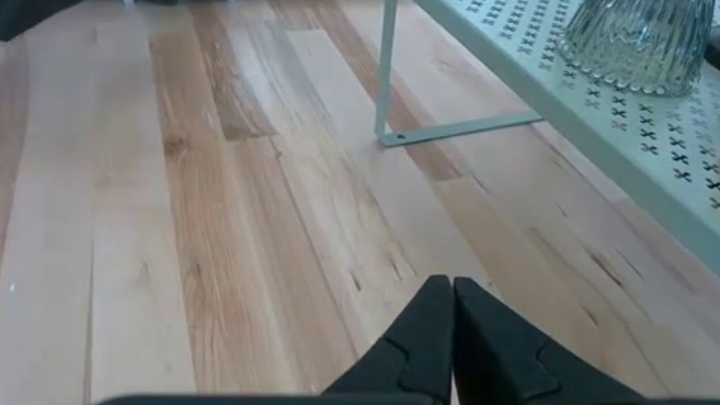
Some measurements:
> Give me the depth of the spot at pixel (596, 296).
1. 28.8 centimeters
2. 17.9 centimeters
1. 28.8 centimeters
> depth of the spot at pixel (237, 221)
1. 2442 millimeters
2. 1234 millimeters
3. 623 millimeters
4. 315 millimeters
4. 315 millimeters
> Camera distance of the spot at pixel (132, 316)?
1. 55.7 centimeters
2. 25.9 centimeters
2. 25.9 centimeters
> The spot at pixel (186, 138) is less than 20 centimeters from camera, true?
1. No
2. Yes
1. No
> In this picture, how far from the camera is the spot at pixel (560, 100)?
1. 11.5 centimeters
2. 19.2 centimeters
2. 19.2 centimeters
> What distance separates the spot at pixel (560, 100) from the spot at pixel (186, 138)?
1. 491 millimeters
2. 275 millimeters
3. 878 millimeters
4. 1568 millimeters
2. 275 millimeters
